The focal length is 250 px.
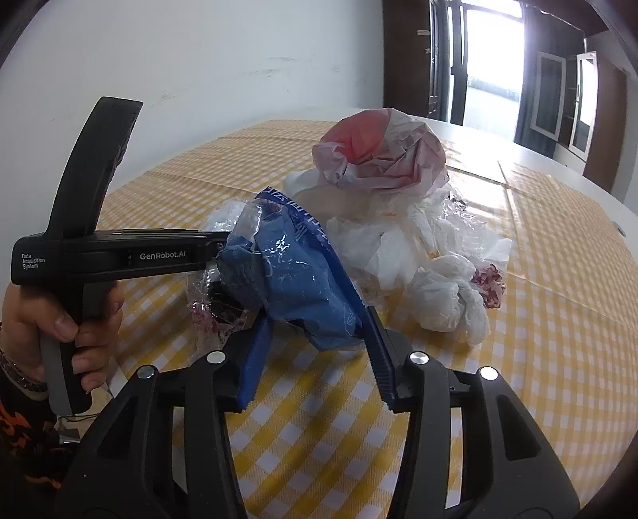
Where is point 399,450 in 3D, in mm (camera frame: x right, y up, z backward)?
(46, -111, -98)

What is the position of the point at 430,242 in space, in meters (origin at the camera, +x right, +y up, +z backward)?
(0.080, 0.007, -0.160)

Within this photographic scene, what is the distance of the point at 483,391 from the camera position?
54mm

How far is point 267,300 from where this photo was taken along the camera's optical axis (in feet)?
0.332

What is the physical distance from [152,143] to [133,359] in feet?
2.490

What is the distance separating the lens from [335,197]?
0.624 feet

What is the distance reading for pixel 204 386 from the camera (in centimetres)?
6.1

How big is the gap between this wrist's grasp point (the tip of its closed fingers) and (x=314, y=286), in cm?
3.4

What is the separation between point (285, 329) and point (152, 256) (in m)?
0.104

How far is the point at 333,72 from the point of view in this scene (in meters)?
1.262

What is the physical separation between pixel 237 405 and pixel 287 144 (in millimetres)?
558

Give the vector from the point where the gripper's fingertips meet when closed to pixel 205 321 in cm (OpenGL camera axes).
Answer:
(-6.7, -0.5, -0.2)

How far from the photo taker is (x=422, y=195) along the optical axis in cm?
16.6

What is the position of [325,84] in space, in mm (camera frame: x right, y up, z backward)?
(55, 1031, -1253)

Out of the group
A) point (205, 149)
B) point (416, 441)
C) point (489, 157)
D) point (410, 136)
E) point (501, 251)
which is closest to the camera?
point (416, 441)

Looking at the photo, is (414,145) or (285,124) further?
(285,124)

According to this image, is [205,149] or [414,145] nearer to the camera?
[414,145]

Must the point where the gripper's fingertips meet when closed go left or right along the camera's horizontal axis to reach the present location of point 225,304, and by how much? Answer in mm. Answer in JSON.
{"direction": "left", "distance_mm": 52}

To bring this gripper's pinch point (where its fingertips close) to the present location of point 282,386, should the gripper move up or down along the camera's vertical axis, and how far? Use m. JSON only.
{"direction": "down", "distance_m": 0.046}

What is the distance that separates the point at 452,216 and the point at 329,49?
154.9 centimetres

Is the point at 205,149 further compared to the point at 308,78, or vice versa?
the point at 308,78

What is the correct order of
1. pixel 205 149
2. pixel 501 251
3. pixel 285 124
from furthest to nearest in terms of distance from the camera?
pixel 285 124, pixel 205 149, pixel 501 251

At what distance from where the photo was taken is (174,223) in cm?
29.4

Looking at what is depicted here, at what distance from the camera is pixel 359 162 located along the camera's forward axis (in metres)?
0.179

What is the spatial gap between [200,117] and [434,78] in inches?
91.17

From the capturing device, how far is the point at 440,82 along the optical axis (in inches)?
83.32

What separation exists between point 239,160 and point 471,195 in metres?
0.442
